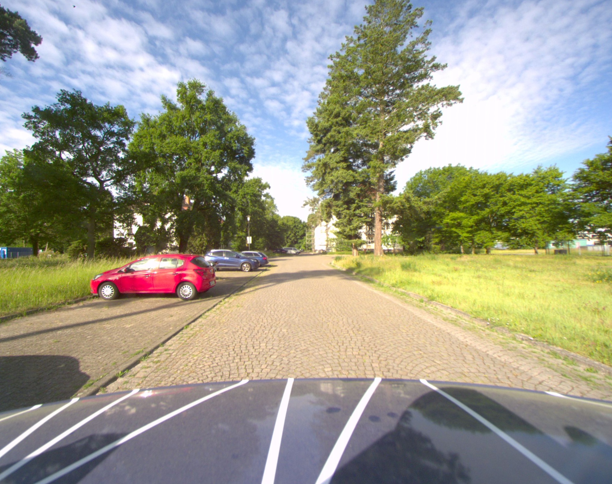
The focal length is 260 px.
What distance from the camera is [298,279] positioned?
13715mm

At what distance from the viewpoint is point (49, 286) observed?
25.4 feet

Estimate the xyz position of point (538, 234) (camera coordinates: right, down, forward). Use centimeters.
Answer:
(2385, -72, 2816)

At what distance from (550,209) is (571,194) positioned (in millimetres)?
4259

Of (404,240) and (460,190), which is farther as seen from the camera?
(460,190)

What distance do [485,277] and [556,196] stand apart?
23.1 m

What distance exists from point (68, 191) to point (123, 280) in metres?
24.5

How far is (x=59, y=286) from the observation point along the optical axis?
806 cm

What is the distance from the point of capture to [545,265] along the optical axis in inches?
682

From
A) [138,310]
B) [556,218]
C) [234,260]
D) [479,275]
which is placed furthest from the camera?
[556,218]

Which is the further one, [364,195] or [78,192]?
[364,195]

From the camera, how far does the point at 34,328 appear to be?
541 centimetres

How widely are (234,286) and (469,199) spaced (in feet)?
112

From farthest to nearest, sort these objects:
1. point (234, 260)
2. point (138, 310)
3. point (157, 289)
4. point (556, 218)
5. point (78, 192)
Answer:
point (556, 218), point (78, 192), point (234, 260), point (157, 289), point (138, 310)

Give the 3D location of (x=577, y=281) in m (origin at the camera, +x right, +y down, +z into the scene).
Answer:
(10.97, 1.63, 11.09)

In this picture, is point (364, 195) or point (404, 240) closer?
point (404, 240)

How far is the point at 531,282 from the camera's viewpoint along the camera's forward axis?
36.1 ft

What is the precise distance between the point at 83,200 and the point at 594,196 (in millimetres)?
44493

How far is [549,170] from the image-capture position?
30409 mm

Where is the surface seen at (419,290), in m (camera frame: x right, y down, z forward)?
(3.80, 1.65, 8.94)

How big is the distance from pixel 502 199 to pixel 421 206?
42.9 ft

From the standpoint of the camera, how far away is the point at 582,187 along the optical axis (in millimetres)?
25284

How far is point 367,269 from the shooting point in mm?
15765
